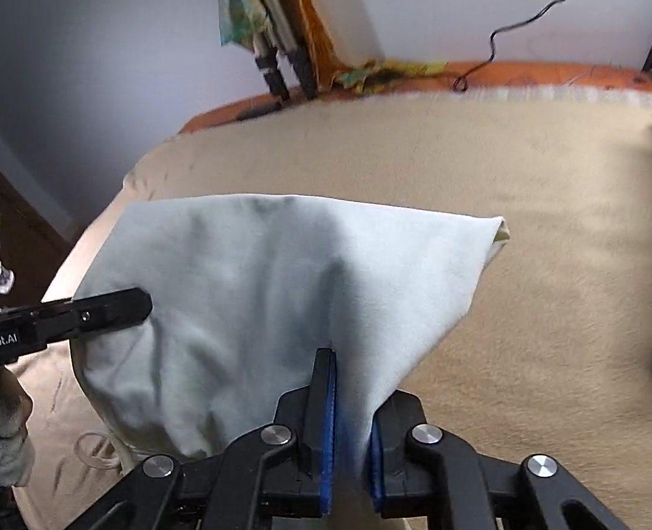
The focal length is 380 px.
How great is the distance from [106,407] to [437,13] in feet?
1.57

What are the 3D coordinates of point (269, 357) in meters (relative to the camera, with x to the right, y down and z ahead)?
(-0.024, 0.038, 0.154)

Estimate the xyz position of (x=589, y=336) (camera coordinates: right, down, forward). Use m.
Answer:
(0.135, 0.037, 0.157)

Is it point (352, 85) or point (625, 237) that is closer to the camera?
point (625, 237)

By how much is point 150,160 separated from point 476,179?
0.50 m

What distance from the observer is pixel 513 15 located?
30.8cm

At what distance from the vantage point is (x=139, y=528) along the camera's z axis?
4.9cm

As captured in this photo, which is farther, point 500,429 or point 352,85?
point 352,85

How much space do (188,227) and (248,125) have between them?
0.993 ft

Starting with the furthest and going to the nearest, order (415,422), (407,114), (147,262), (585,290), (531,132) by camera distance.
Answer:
(407,114), (531,132), (147,262), (585,290), (415,422)

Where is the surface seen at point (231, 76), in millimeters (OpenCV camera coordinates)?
(-158, -306, 548)

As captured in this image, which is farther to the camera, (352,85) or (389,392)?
(352,85)

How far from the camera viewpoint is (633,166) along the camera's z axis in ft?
0.66

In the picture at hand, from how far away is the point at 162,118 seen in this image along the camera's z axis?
0.69 metres

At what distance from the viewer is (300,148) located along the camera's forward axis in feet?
1.22

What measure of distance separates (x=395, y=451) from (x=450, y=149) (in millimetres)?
265

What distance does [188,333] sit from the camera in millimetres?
181

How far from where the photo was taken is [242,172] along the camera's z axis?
15.20 inches

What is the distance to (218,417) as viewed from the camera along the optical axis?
6.12 inches

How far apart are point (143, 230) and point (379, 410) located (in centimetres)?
18.5

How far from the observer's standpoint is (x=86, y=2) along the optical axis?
1.570ft

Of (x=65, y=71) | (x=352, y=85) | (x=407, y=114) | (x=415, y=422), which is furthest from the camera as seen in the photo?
(x=65, y=71)

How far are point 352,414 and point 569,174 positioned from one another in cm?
23.5
